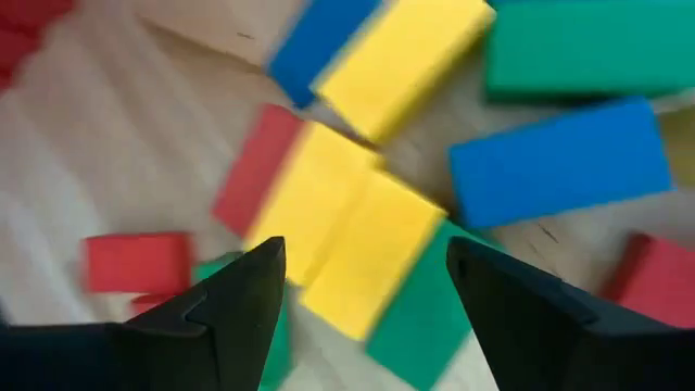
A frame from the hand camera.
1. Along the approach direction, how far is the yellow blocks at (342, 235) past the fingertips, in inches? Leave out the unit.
0.9
